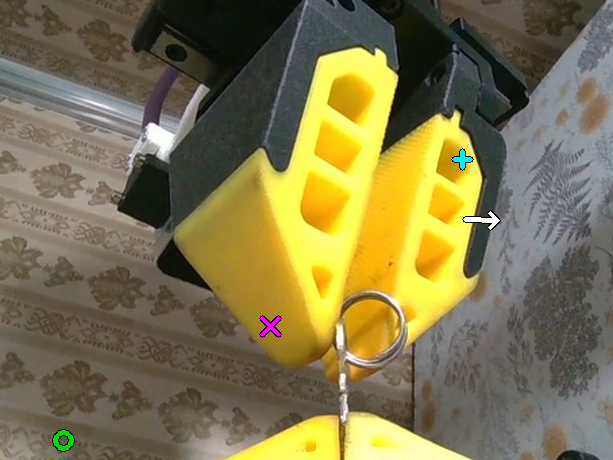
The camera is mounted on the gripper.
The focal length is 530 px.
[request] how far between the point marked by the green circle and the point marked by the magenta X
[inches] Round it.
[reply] Roughly 23 inches
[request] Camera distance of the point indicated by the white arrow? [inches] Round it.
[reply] Roughly 26 inches
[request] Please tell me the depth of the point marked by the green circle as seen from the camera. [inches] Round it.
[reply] Roughly 23 inches
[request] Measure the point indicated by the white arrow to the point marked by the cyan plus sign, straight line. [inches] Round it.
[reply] Roughly 22 inches
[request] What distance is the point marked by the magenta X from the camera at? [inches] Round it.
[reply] Roughly 4 inches
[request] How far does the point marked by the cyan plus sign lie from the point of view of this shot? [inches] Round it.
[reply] Roughly 5 inches
